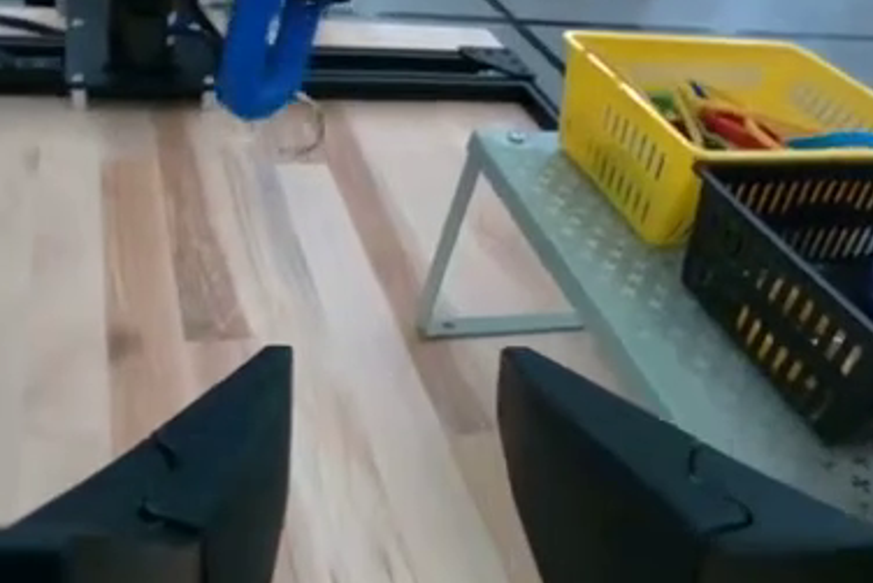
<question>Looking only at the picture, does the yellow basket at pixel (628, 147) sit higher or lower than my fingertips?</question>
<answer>higher</answer>
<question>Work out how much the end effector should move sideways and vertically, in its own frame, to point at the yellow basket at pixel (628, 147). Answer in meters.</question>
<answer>right: 0.124 meters, then down: 0.021 meters</answer>
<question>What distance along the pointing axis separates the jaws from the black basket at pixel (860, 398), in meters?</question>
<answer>0.107 meters</answer>
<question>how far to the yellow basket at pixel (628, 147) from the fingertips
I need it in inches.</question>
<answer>10.5 inches</answer>
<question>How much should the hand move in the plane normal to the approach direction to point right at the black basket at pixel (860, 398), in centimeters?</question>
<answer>right: 15.6 centimeters, then down: 7.1 centimeters</answer>
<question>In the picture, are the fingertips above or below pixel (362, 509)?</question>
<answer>above</answer>
